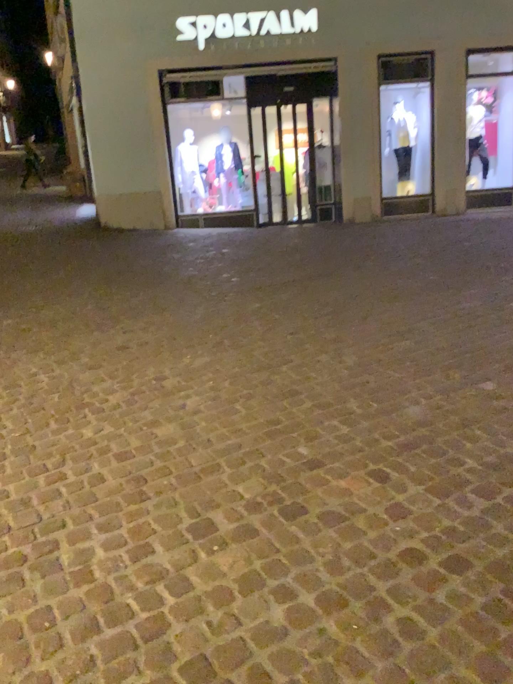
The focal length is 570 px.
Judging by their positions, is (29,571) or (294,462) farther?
(294,462)

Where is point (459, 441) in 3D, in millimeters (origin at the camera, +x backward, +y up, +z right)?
(-2604, -489, 939)

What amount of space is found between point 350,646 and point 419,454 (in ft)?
3.65

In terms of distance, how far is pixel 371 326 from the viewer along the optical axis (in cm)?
420

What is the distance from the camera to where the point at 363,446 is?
2.58 metres

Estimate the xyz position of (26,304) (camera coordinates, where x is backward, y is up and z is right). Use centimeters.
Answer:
(-498, 26, -201)

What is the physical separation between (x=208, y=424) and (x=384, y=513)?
1.01 m

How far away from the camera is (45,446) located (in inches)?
105

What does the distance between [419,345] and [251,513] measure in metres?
2.09

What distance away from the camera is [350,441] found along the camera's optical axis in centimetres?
263

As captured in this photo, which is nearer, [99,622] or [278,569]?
[99,622]

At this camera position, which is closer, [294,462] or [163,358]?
[294,462]

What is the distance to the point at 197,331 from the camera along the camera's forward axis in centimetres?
418

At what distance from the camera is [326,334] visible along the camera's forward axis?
4051 mm

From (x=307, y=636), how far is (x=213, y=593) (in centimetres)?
32

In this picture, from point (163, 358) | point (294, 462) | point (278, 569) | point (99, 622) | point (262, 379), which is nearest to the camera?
point (99, 622)

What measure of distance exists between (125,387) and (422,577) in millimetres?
1976

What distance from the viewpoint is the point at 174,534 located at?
6.63 ft

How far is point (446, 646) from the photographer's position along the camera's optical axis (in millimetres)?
1543

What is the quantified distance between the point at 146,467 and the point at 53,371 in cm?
139

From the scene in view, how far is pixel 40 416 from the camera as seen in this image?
2.95 m

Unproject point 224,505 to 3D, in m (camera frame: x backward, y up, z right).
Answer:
(-2.18, -0.66, -0.12)

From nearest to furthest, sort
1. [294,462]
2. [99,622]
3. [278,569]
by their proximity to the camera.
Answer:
[99,622] < [278,569] < [294,462]
